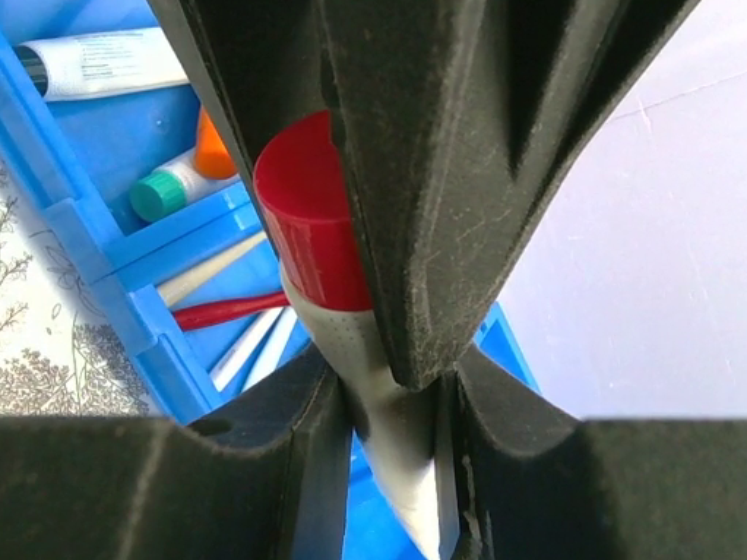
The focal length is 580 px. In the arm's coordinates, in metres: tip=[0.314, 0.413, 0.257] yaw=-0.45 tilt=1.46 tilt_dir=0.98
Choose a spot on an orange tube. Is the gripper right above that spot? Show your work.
Orange tube: at (214, 164)
Going straight down, the gripper lands at: (27, 434)
Error right in the picture ≈ 0.040 m
Error up in the picture ≈ 0.164 m
Picture right, in the arm's axes = (cos(yaw), sin(yaw)) = (cos(-0.45), sin(-0.45)) = (0.900, -0.435)
Picture up, in the arm's axes = (-sin(yaw), cos(yaw)) = (0.435, 0.900)
Move = error right × picture right + error up × picture up = 0.040 × (0.900, -0.435) + 0.164 × (0.435, 0.900) = (0.107, 0.130) m
Target = tip + move = (0.314, 0.413) + (0.107, 0.130) = (0.421, 0.543) m
Length of the move = √(0.107² + 0.130²) = 0.168 m
Lined up (within 0.02 m)? 0.168 ≥ 0.02, so no
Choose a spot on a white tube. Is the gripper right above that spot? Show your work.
White tube: at (91, 66)
Going straight down, the gripper lands at: (27, 434)
Error right in the picture ≈ -0.039 m (as if seen from straight overhead; perspective puts the point's pixel right of the landing spot)
Error up in the picture ≈ 0.198 m
Picture right, in the arm's axes = (cos(yaw), sin(yaw)) = (cos(-0.45), sin(-0.45)) = (0.900, -0.435)
Picture up, in the arm's axes = (-sin(yaw), cos(yaw)) = (0.435, 0.900)
Move = error right × picture right + error up × picture up = -0.039 × (0.900, -0.435) + 0.198 × (0.435, 0.900) = (0.051, 0.195) m
Target = tip + move = (0.314, 0.413) + (0.051, 0.195) = (0.365, 0.608) m
Length of the move = √(0.051² + 0.195²) = 0.202 m
Lined up (within 0.02 m)? 0.202 ≥ 0.02, so no
